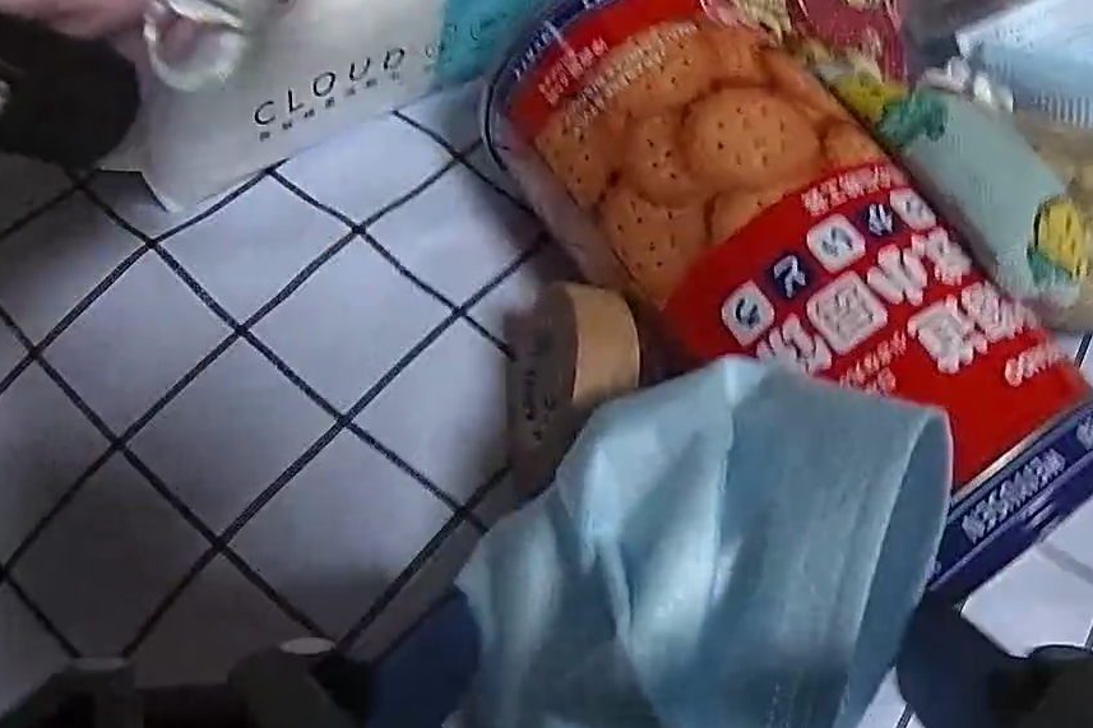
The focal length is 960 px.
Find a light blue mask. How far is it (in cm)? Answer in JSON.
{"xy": [690, 615], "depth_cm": 13.2}
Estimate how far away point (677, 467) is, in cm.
14.0
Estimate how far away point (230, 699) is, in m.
0.081
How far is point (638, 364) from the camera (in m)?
0.189
